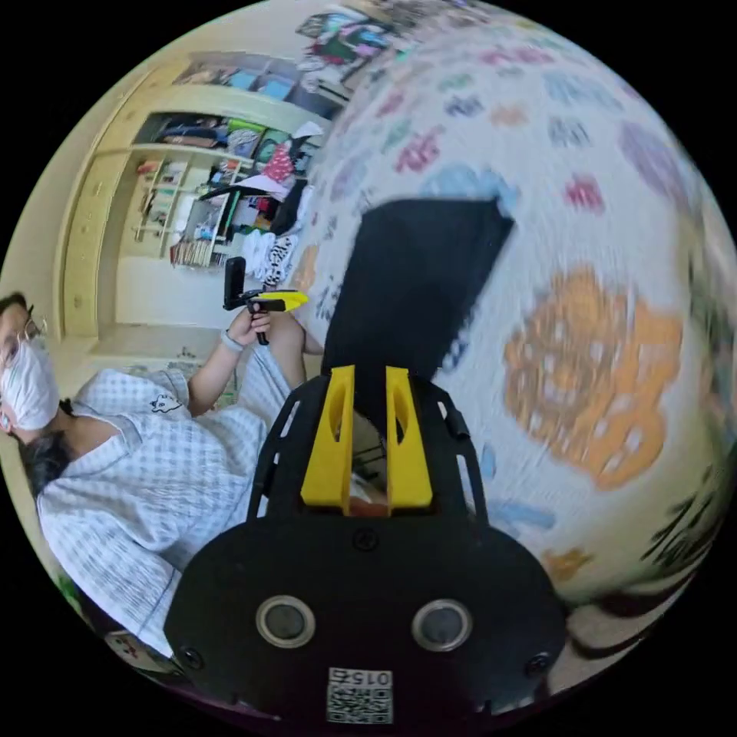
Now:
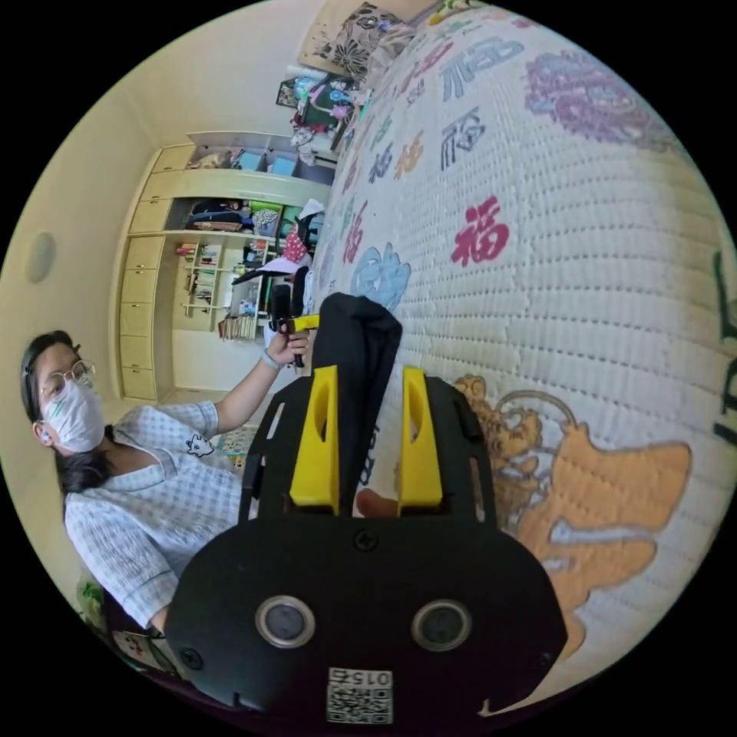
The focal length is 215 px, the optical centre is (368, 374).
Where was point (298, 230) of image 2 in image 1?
[289, 148]
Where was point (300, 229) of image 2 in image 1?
[292, 147]
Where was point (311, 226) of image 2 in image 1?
[302, 148]
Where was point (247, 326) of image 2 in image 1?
[202, 252]
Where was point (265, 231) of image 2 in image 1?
[240, 151]
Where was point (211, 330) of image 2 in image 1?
[161, 256]
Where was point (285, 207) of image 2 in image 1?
[267, 130]
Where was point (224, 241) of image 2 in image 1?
[191, 158]
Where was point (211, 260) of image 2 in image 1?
[173, 179]
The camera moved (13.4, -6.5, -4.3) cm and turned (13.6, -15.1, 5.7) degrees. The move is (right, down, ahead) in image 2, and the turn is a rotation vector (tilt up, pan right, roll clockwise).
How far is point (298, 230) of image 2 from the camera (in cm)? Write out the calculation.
Same point in image 1: (289, 148)
Lens distortion: too large to triangulate
Estimated depth ≈ 108.8 cm
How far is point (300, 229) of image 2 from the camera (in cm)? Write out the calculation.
Same point in image 1: (292, 147)
Lens distortion: too large to triangulate
Estimated depth ≈ 109.4 cm
